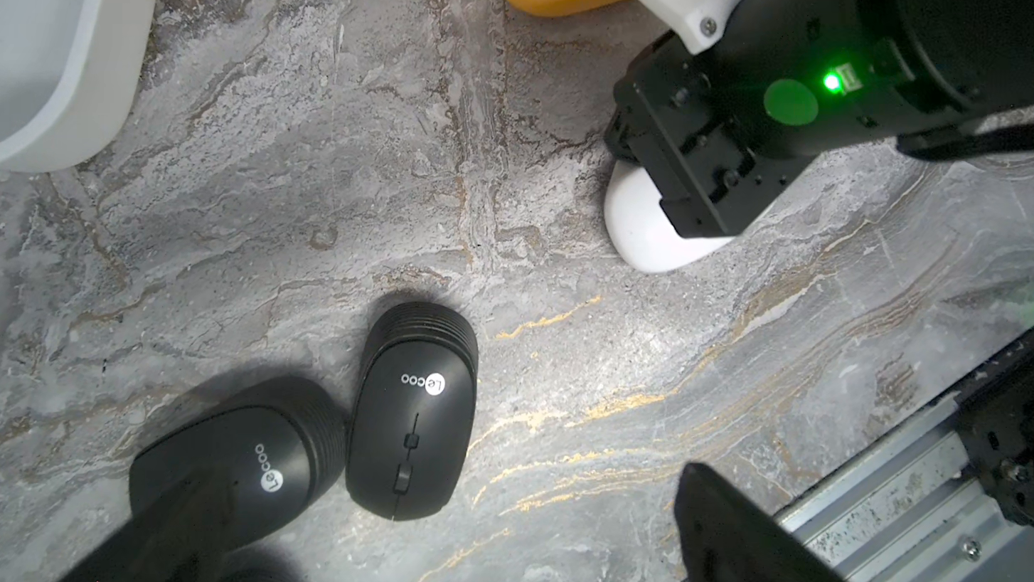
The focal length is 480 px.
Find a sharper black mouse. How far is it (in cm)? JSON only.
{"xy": [272, 434], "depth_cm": 20.9}
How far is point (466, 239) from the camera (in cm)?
25.8
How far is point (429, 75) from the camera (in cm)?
26.0
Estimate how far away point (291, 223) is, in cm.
24.5
